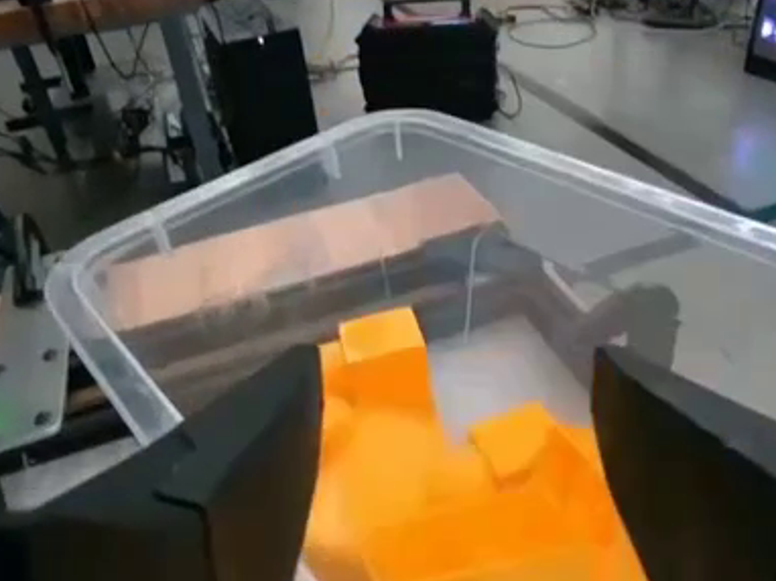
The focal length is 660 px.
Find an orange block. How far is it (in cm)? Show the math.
Location: (382, 344)
Edge pixels: (346, 374), (427, 361)
Size in the image = √((427 − 346)² + (374 − 361)²) = 82 px
Real size ≈ 3.7 cm
Distance from the camera = focal length × real size / size in the image = 660 × 3.7 / 82 = 29.8 cm
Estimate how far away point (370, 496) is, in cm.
24.3
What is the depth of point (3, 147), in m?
2.341
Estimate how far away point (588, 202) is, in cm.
25.4
